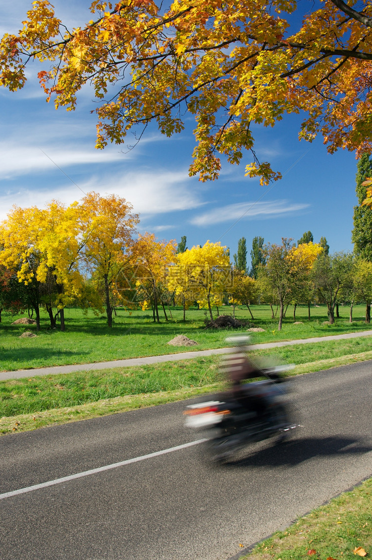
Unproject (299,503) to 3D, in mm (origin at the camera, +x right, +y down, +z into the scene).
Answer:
(1330, 2630, 4096)

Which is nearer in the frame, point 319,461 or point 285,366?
point 319,461

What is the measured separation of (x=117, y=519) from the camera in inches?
148

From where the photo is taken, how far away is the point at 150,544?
133 inches

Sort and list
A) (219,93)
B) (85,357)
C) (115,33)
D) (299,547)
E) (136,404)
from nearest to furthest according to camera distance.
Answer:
(299,547) < (115,33) < (219,93) < (136,404) < (85,357)

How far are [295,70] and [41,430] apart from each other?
767 cm

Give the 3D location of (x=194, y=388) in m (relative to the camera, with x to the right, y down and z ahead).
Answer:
(0.24, 3.17, 10.09)

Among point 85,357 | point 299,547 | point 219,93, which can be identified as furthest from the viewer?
point 85,357

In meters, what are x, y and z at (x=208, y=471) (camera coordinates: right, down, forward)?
(0.32, 2.72, 4.91)

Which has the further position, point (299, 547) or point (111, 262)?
point (111, 262)

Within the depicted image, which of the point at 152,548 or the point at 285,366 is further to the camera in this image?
the point at 285,366

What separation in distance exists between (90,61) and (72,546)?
19.2 feet

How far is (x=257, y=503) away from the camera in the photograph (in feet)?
13.5

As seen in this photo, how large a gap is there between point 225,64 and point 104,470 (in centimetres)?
649

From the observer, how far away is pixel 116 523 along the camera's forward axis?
12.1 ft

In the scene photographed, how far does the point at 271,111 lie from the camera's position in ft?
15.3

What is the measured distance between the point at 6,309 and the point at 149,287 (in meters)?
15.6

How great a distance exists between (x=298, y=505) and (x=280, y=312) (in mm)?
26539

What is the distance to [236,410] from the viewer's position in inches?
201

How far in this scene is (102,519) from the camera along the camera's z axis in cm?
375

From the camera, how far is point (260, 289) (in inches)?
1393

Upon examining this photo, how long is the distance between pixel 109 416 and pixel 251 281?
39.4m

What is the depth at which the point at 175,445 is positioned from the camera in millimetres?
5801
